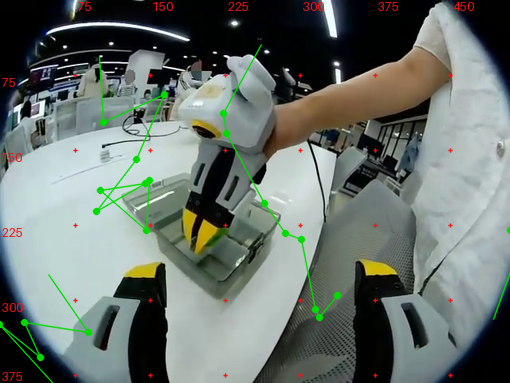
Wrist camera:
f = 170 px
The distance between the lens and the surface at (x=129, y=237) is 194 mm.
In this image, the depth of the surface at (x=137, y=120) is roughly 2004 mm.
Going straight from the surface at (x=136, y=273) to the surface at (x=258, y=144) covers 139 mm.
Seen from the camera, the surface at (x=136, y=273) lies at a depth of 69 mm.
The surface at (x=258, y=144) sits 147 mm from the camera.
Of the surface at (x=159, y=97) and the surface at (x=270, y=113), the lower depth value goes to the surface at (x=270, y=113).
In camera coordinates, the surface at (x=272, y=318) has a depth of 158 mm.
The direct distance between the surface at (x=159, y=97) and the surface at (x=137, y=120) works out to 1252 mm.
